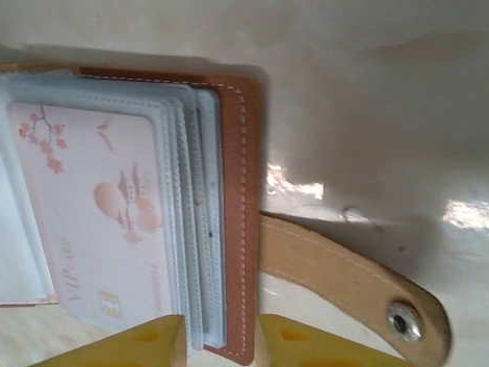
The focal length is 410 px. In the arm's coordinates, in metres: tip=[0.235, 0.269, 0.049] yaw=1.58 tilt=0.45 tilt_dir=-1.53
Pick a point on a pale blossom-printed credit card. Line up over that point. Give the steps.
Pale blossom-printed credit card: pixel (89, 166)
Going straight down, the gripper lands at: (275, 243)
Error right in the image ≈ -0.057 m
Error up in the image ≈ 0.021 m
Image right, in the arm's axes = (cos(yaw), sin(yaw)) = (cos(1.58), sin(1.58)) = (-0.009, 1.000)
Image up, in the arm's axes = (-sin(yaw), cos(yaw)) = (-1.000, -0.009)
Move = error right × image right + error up × image up = -0.057 × (-0.009, 1.000) + 0.021 × (-1.000, -0.009) = (-0.020, -0.057) m
New position = tip + move = (0.235, 0.269) + (-0.020, -0.057) = (0.215, 0.212) m
Distance to move = √((-0.020)² + (-0.057)²) = 0.060 m
Lined up before moving (within 0.02 m)? 0.060 ≥ 0.02, so no
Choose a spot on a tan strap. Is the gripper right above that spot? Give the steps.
Tan strap: pixel (362, 288)
Going straight down, the gripper lands at: (275, 243)
Error right in the image ≈ 0.026 m
Error up in the image ≈ -0.003 m
Image right, in the arm's axes = (cos(yaw), sin(yaw)) = (cos(1.58), sin(1.58)) = (-0.009, 1.000)
Image up, in the arm's axes = (-sin(yaw), cos(yaw)) = (-1.000, -0.009)
Move = error right × image right + error up × image up = 0.026 × (-0.009, 1.000) + (-0.003) × (-1.000, -0.009) = (0.003, 0.026) m
New position = tip + move = (0.235, 0.269) + (0.003, 0.026) = (0.238, 0.295) m
Distance to move = √(0.003² + 0.026²) = 0.026 m
Lined up (within 0.02 m)? 0.026 ≥ 0.02, so no
